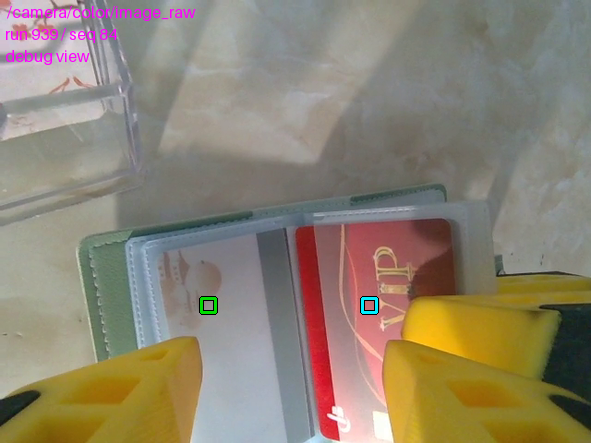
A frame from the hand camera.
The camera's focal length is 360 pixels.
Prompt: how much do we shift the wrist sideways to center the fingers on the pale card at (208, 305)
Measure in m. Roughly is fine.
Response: 0.03 meters left

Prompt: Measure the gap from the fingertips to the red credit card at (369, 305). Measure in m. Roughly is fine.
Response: 0.04 meters

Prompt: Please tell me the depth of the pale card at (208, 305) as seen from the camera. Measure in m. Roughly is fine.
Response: 0.12 meters

